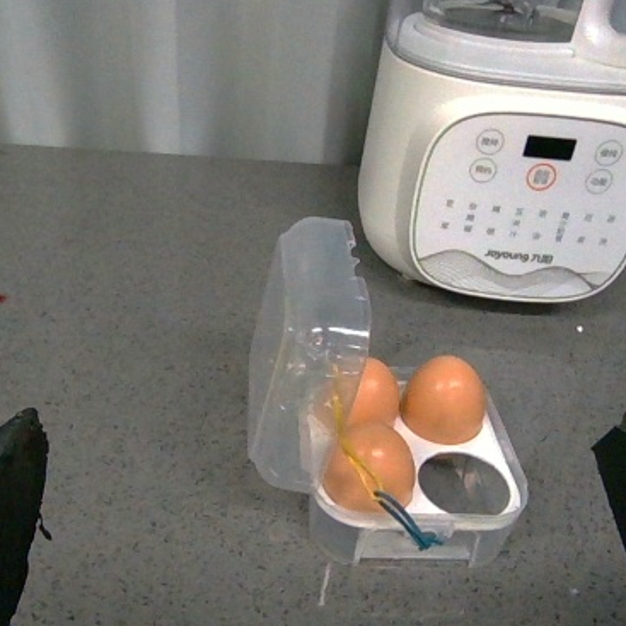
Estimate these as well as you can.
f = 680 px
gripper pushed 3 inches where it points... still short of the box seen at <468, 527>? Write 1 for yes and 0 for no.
1
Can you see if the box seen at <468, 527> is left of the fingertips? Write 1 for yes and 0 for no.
0
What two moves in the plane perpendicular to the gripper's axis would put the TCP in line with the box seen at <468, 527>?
right: 3.3 inches, then down: 6.8 inches
